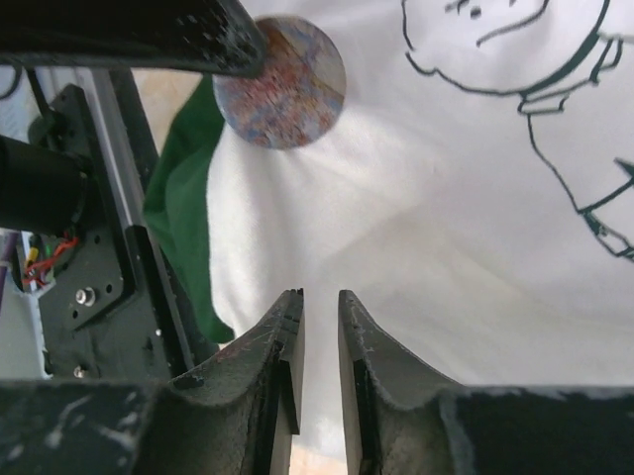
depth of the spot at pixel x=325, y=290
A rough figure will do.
210mm

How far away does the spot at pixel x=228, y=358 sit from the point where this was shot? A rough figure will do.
87mm

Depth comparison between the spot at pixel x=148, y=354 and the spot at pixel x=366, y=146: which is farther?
The spot at pixel x=148, y=354

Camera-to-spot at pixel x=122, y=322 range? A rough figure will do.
299mm

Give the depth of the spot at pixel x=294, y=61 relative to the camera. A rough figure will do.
138mm

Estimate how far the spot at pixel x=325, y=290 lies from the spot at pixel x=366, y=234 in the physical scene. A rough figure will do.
34mm

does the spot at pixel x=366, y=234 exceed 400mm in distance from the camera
No

